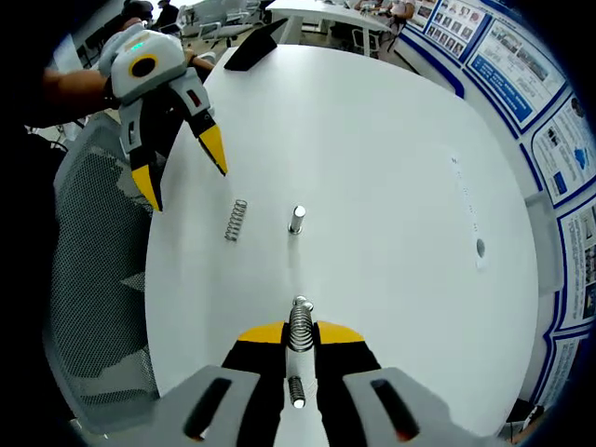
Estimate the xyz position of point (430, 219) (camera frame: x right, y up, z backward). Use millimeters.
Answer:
(216, 19, -279)

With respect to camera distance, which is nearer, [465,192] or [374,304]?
[374,304]

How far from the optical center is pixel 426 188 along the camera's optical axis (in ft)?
0.973

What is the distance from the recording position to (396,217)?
27.0 centimetres

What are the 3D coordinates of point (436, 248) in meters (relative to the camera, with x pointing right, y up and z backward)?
(0.218, -0.028, -0.264)

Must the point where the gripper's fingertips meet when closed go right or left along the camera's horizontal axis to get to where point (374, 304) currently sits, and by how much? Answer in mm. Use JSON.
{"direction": "right", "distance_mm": 90}

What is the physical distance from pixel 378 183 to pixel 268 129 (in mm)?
197

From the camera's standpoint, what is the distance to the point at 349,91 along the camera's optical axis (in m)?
0.356

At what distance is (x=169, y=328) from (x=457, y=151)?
681 millimetres

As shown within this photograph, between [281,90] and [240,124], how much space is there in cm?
13.0

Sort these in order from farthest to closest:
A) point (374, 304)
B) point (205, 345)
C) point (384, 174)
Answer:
point (384, 174)
point (374, 304)
point (205, 345)

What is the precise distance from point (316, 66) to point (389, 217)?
438mm

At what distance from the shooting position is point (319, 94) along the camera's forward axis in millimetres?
338

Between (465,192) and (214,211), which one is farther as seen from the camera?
(465,192)

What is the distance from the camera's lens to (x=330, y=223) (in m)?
0.254

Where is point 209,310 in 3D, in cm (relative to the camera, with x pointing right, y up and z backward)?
(-11.0, -9.6, -20.4)

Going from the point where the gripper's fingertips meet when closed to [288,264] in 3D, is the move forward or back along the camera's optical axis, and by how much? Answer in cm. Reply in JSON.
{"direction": "forward", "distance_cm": 10.6}

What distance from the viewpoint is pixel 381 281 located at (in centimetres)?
23.8

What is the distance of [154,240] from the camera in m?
0.218

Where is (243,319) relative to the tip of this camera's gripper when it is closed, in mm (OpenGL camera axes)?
(-72, -42, -81)

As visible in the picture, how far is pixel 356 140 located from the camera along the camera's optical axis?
30.6 cm

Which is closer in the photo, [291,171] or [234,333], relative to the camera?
[234,333]

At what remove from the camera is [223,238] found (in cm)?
23.2

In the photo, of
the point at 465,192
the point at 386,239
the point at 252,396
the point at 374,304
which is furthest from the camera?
the point at 465,192

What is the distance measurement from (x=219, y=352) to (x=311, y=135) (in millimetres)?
341

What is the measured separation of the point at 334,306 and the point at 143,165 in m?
0.257

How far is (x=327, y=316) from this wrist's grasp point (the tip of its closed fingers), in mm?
104
